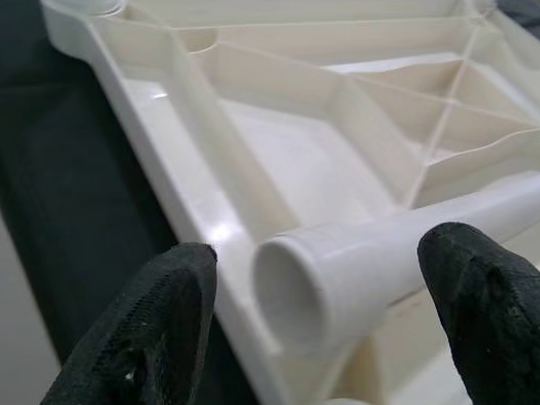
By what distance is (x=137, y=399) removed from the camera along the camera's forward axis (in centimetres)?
6.1

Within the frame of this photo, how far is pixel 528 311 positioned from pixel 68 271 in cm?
16.5

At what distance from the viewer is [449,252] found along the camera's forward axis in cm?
8.4

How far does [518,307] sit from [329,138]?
173 mm

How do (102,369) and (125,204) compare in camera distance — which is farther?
(125,204)

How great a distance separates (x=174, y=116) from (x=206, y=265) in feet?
0.440

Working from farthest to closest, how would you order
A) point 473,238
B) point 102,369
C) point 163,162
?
point 163,162 > point 473,238 > point 102,369

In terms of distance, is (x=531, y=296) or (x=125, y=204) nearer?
(x=531, y=296)

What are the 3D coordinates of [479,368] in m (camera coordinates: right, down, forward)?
(0.038, 0.030, 0.073)

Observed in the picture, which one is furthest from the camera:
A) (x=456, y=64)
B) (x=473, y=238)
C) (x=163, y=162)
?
(x=456, y=64)

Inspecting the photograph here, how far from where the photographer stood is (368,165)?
22.2 centimetres

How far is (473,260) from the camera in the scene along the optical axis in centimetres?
7.5

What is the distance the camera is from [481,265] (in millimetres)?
73

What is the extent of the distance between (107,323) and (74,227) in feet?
0.425

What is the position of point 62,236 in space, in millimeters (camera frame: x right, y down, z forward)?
(-89, 15, 181)

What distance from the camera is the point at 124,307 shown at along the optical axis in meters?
0.071

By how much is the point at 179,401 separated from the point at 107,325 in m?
0.020

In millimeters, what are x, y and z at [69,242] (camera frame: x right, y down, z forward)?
(-85, 17, 180)

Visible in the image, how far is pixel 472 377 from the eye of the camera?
3.00 inches

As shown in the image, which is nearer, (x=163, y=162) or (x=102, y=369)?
(x=102, y=369)

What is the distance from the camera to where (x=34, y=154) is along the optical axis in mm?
205

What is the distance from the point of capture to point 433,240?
0.094 metres
